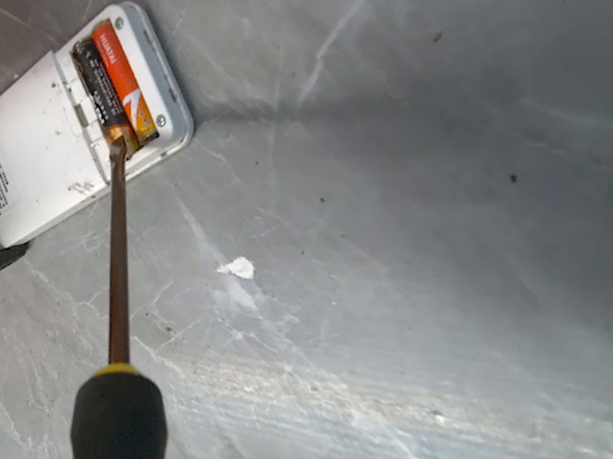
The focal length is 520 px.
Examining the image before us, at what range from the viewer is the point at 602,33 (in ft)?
0.51

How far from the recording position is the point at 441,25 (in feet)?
0.53

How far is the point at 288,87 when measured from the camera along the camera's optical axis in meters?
0.17

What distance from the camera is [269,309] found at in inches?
7.42

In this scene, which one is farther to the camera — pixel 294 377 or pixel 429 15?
pixel 294 377

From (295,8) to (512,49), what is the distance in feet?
0.19

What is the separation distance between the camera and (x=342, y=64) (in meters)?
0.17

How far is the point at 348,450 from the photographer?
0.620ft

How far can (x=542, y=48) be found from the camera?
0.16 meters

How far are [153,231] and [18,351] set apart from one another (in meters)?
0.10

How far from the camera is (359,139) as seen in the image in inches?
6.78

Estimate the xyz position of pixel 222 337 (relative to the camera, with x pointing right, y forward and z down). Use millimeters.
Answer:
(-31, 196, 37)

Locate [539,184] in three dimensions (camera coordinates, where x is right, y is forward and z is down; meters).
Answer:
(0.055, 0.163, -0.012)

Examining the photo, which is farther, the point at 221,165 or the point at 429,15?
the point at 221,165

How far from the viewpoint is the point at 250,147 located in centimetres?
18.1

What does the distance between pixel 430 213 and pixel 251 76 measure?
0.218ft

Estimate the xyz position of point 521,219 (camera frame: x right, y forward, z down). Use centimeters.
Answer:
(5.2, 16.6, -0.3)

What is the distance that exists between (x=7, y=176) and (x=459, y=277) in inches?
6.50

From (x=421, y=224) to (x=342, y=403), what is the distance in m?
0.06

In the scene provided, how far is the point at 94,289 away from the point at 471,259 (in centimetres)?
13.6
